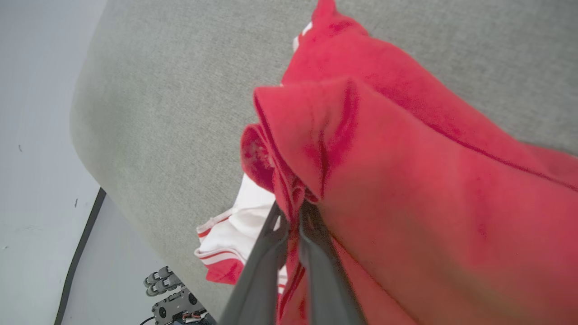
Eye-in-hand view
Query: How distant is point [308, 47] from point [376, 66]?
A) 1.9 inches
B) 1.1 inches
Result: A
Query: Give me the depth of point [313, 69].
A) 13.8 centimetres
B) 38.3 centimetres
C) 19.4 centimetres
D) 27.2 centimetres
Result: A
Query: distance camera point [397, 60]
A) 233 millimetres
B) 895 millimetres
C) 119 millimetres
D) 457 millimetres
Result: C
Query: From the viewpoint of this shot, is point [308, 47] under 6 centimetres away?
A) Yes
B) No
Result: B
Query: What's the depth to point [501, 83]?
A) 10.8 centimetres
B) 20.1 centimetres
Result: A
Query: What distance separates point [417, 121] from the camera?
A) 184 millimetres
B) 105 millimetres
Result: B
